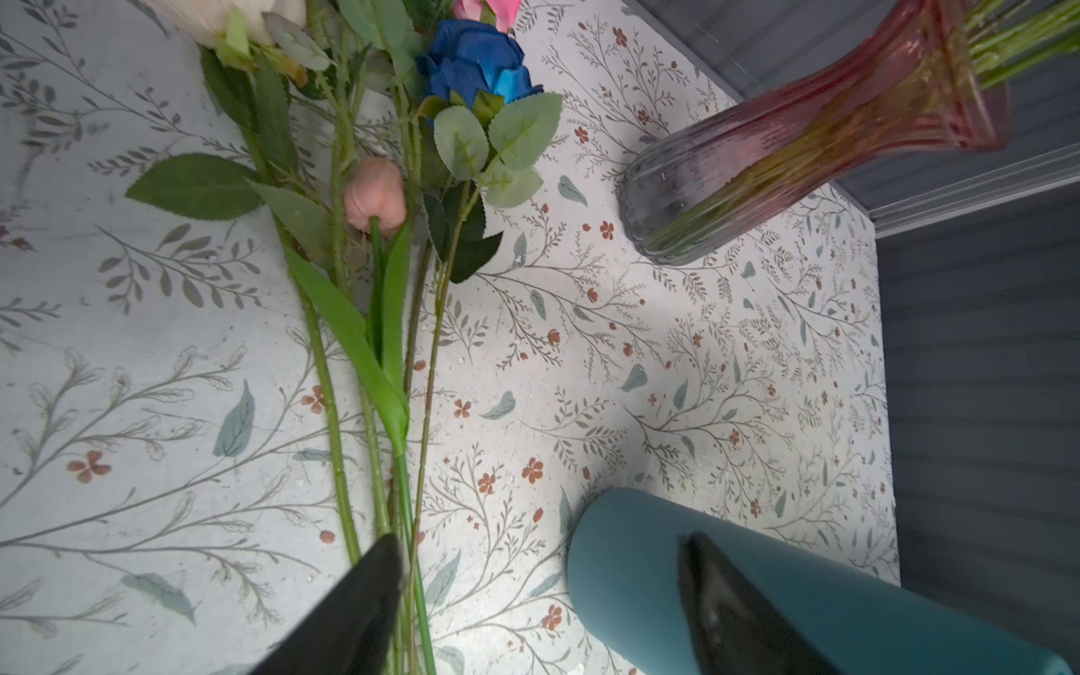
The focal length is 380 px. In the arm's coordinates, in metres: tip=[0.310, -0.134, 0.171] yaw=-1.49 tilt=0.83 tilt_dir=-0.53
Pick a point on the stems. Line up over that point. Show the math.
Stems: pixel (329, 390)
Spot straight below the gripper: (414, 477)
Error right in the picture ≈ -0.043 m
Error up in the picture ≈ 0.043 m
Picture right, in the arm's axes = (cos(yaw), sin(yaw)) = (cos(-1.49), sin(-1.49)) = (0.081, -0.997)
Picture up, in the arm's axes = (-sin(yaw), cos(yaw)) = (0.997, 0.081)
Move = error right × picture right + error up × picture up = -0.043 × (0.081, -0.997) + 0.043 × (0.997, 0.081) = (0.039, 0.046) m
New position = tip + move = (0.310, -0.134) + (0.039, 0.046) = (0.349, -0.088) m
Length of the move = √(0.039² + 0.046²) = 0.060 m
Lined up before moving (within 0.02 m)? 0.060 ≥ 0.02, so no
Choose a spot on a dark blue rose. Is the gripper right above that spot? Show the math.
Dark blue rose: pixel (473, 58)
Spot straight below the gripper: (414, 477)
Error right in the picture ≈ 0.010 m
Error up in the picture ≈ 0.211 m
Picture right, in the arm's axes = (cos(yaw), sin(yaw)) = (cos(-1.49), sin(-1.49)) = (0.081, -0.997)
Picture up, in the arm's axes = (-sin(yaw), cos(yaw)) = (0.997, 0.081)
Move = error right × picture right + error up × picture up = 0.010 × (0.081, -0.997) + 0.211 × (0.997, 0.081) = (0.211, 0.007) m
New position = tip + move = (0.310, -0.134) + (0.211, 0.007) = (0.521, -0.127) m
Length of the move = √(0.211² + 0.007²) = 0.211 m
Lined up (within 0.02 m)? 0.211 ≥ 0.02, so no
